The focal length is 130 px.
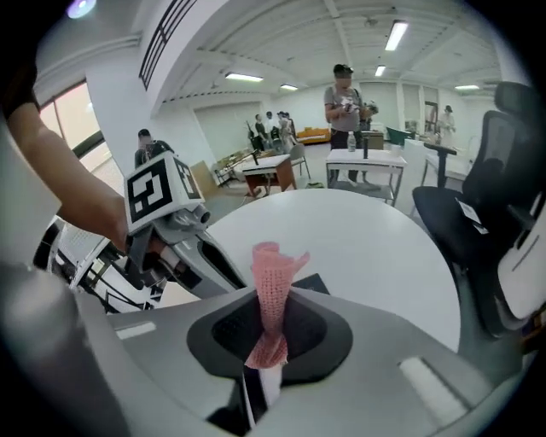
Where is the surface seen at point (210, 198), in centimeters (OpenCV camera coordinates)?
(-158.2, -61.1, 307.6)

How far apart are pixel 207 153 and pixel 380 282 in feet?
14.070

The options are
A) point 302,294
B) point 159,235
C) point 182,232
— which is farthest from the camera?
point 182,232

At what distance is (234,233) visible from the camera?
292mm

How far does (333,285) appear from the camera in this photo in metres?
0.148

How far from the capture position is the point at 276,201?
0.347 m

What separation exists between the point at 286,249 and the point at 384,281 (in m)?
0.153

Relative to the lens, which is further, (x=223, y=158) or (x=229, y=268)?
(x=223, y=158)

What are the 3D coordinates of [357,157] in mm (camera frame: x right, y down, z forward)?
(753, -580, 962)

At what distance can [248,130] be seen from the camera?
4.122 metres

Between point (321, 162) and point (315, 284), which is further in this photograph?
point (321, 162)

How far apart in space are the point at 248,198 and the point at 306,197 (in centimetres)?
231.8

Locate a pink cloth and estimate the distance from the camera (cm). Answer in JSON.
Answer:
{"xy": [271, 294], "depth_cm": 7.8}

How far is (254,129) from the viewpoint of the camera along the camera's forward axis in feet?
14.003

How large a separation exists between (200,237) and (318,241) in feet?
0.598

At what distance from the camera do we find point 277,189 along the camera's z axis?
2.391m

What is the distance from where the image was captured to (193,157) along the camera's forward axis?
9.758 feet

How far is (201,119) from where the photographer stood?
2879 mm
